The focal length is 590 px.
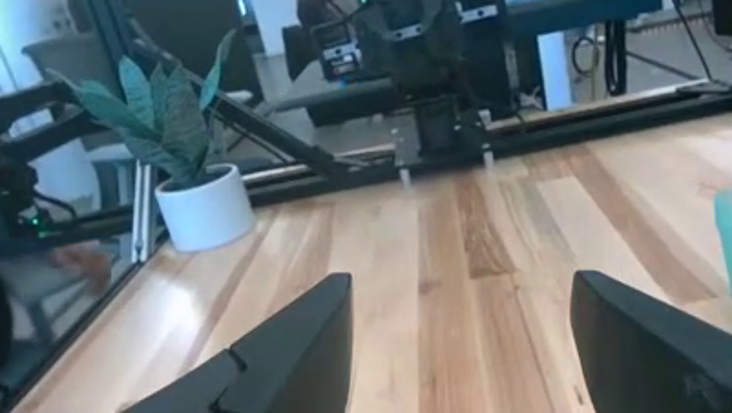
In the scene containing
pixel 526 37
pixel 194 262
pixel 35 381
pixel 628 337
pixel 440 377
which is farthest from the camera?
pixel 526 37

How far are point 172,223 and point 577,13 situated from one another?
0.806 m

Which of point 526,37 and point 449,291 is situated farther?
point 526,37

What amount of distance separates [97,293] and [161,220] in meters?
0.149

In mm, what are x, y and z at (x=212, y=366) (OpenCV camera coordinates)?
(-18, 19, 71)

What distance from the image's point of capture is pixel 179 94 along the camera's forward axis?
655mm

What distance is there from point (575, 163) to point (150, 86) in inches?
19.25

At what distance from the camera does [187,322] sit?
54.4 centimetres

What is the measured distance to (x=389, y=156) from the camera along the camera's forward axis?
810 mm

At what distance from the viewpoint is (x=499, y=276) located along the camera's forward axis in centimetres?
47.9

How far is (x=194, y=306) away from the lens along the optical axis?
1.874 feet

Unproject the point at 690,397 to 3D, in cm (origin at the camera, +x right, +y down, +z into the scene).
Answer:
(3.9, 2.3, 6.8)

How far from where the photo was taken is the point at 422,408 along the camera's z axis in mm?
361

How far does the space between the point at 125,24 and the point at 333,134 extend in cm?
42.8

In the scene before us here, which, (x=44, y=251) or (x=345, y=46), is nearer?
(x=345, y=46)

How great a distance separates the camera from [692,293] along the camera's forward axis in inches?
15.40

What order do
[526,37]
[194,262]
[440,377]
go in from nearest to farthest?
[440,377], [194,262], [526,37]

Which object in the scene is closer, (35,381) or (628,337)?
(628,337)

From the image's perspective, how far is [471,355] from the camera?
39.5 centimetres

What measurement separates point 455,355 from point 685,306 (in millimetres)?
156

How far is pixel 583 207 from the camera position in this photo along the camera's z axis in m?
0.559

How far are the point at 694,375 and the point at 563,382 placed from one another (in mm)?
303

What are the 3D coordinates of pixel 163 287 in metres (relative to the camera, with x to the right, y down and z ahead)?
(-0.208, 0.083, 0.631)
